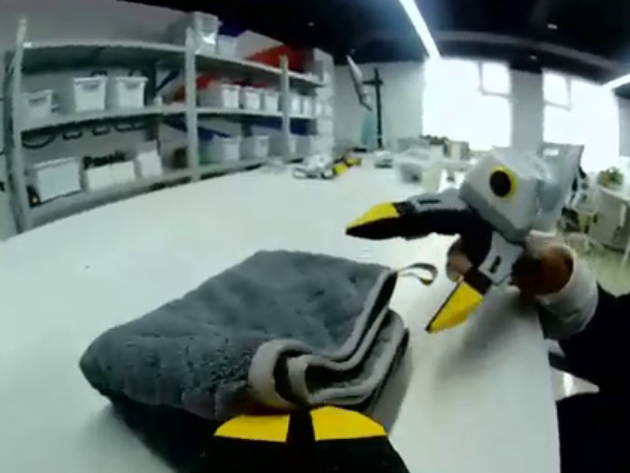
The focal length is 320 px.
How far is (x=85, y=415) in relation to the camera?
0.481 ft

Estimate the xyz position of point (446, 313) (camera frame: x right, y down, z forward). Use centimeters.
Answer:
(9.7, 5.4, 21.2)

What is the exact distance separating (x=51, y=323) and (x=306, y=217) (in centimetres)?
50.0

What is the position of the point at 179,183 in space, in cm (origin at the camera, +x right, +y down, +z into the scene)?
(-136.3, -55.7, 296.2)

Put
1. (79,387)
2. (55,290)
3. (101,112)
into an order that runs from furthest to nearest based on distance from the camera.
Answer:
(101,112) > (55,290) > (79,387)

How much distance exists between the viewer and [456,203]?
0.279m

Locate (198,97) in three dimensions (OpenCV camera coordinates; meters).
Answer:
(-1.182, -1.477, 2.913)

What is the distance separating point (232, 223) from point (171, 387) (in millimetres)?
511

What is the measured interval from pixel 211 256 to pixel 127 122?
2803 mm

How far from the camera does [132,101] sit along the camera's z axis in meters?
1.894

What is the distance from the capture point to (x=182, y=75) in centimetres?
286.7

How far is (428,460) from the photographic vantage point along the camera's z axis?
0.136 metres

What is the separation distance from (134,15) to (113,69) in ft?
2.259

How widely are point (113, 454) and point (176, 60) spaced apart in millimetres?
3174

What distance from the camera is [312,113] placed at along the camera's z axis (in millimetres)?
4476

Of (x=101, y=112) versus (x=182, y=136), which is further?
(x=182, y=136)

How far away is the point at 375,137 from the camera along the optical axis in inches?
87.49

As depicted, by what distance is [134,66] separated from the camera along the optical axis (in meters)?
2.310

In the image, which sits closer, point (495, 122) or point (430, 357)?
point (430, 357)

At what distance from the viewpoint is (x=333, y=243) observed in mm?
491

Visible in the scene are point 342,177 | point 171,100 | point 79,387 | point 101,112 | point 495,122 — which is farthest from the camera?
point 495,122

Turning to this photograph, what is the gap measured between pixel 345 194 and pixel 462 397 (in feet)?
2.559

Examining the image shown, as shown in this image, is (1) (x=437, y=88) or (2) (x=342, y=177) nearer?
(2) (x=342, y=177)
